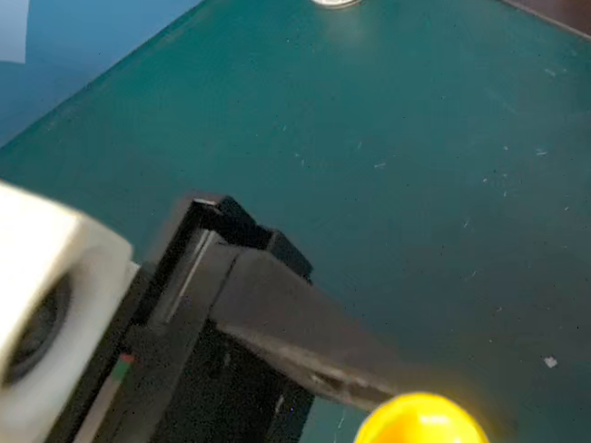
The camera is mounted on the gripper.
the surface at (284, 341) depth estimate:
0.163 meters
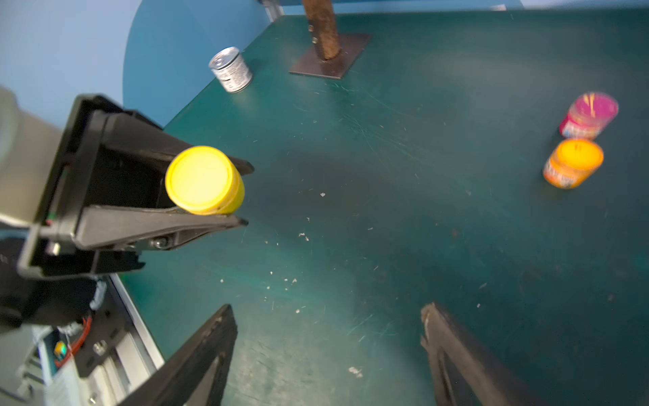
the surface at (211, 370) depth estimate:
0.082 meters
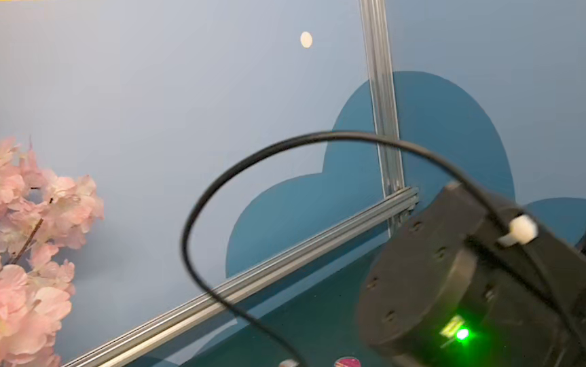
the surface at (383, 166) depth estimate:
0.898 meters
